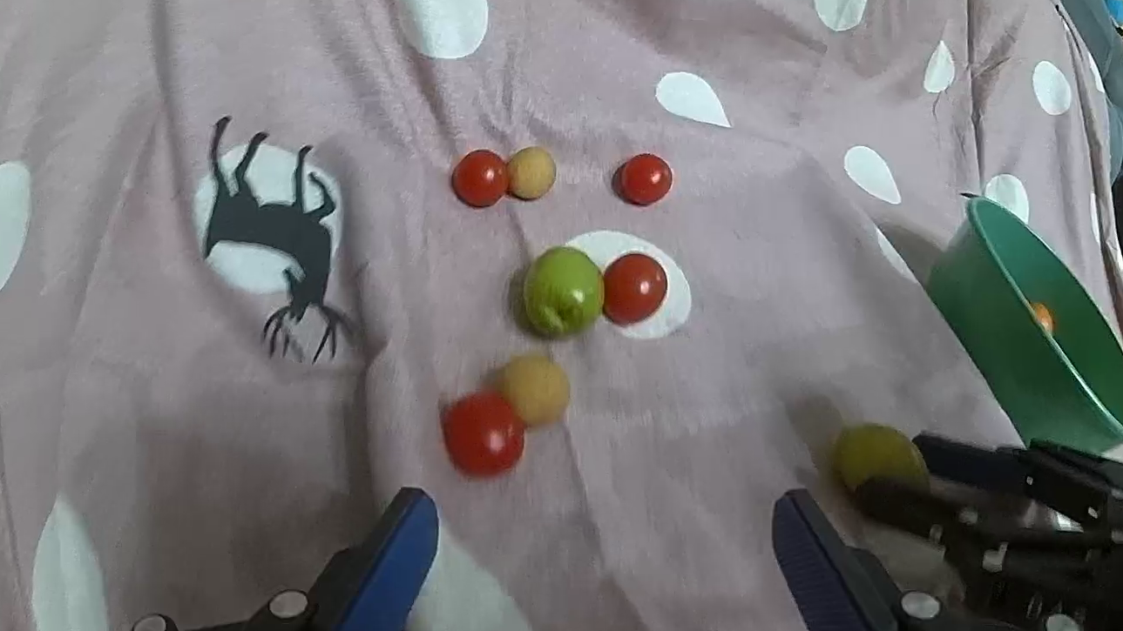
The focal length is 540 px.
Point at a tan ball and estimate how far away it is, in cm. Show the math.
Position in the image: (534, 387)
Edge pixels: (512, 357), (561, 419)
Apparent size = √((561 − 512)² + (419 − 357)²) = 79 px
Physical size ≈ 2.8 cm
Distance = focal length × physical size / apparent size = 540 × 2.8 / 79 = 19.1 cm
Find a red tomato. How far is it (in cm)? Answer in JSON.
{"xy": [484, 435], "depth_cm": 16.7}
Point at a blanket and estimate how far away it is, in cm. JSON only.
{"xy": [698, 7], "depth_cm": 31.0}
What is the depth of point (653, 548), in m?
0.172
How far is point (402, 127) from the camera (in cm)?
21.6
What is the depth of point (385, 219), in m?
0.189
